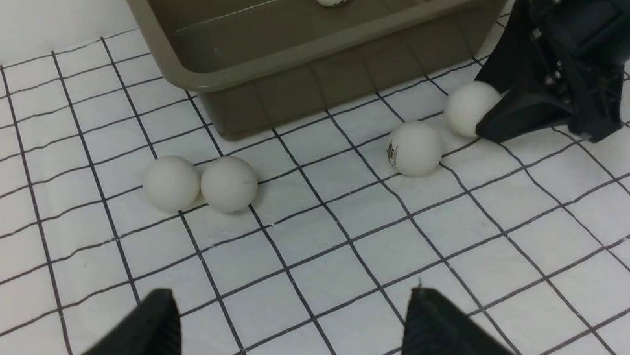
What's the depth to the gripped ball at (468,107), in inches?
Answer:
Approximately 17.1in
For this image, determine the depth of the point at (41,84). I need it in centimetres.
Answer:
Approximately 52.5cm
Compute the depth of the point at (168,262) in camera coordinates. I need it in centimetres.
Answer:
Approximately 39.8cm
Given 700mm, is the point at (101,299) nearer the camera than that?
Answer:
Yes
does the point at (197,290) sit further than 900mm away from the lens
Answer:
No
